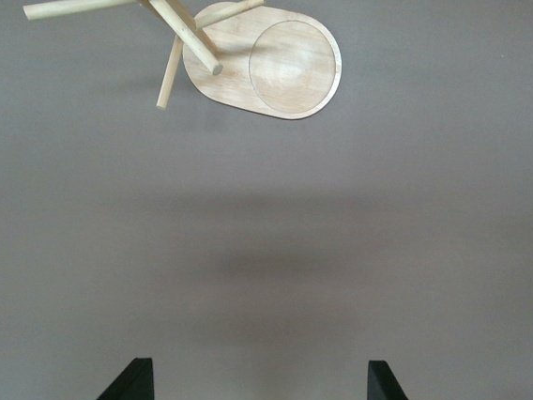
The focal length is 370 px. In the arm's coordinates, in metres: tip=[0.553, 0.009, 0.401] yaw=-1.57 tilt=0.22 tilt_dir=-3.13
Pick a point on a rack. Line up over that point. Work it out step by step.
Rack: at (254, 56)
Going straight down, the gripper lands at: (277, 189)
Error right in the picture ≈ -0.026 m
Error up in the picture ≈ 0.182 m
Picture right, in the arm's axes = (cos(yaw), sin(yaw)) = (cos(-1.57), sin(-1.57)) = (0.001, -1.000)
Picture up, in the arm's axes = (-sin(yaw), cos(yaw)) = (1.000, 0.001)
Move = error right · picture right + error up · picture up = -0.026 · (0.001, -1.000) + 0.182 · (1.000, 0.001) = (0.182, 0.026) m
Target = tip + move = (0.553, 0.009) + (0.182, 0.026) = (0.735, 0.035) m
Length of the move = √(0.182² + 0.026²) = 0.184 m
Lined up before moving (within 0.02 m)? 0.184 ≥ 0.02, so no
